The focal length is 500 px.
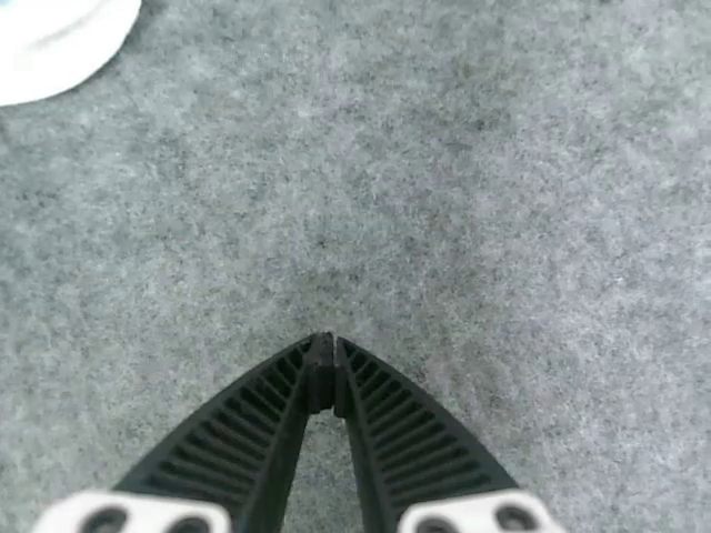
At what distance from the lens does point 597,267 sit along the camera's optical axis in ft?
0.47

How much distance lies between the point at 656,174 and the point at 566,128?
0.03 m

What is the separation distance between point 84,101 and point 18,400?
8.2 centimetres

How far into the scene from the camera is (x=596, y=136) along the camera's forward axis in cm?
14.6

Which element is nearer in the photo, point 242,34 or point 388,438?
point 388,438

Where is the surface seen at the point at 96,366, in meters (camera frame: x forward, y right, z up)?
(0.132, -0.071, -0.026)

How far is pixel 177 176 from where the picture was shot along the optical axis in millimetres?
138

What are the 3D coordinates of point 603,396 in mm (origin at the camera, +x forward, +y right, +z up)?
(139, 66, -36)

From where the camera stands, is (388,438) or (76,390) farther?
(76,390)

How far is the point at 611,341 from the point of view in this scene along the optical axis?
14.1 cm

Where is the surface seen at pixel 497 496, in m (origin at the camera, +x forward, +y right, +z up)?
(0.076, 0.020, -0.035)

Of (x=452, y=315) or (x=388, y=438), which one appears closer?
(x=388, y=438)

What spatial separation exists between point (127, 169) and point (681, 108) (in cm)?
16.1

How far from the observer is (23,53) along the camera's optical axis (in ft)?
0.46

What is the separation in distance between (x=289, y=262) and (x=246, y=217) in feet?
0.06

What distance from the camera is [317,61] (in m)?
0.14

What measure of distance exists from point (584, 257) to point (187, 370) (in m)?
0.11

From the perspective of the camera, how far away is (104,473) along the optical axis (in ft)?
0.43

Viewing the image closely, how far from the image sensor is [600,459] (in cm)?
13.7

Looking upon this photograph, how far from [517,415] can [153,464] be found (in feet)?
0.31

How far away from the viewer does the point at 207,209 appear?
13.8 cm
